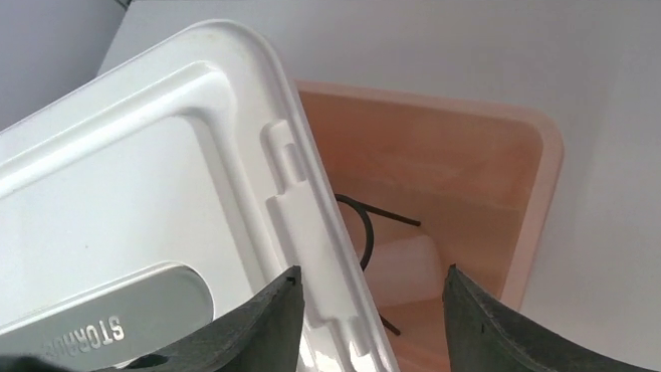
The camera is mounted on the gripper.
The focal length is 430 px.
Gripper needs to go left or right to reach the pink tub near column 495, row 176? Right for the pink tub near column 495, row 176.
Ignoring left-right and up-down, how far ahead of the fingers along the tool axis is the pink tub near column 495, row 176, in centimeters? 20.2 centimetres forward.
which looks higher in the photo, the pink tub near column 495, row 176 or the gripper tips The pink tub near column 495, row 176 is higher in the photo.
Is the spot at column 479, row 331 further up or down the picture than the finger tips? In the picture, the spot at column 479, row 331 appears further down.
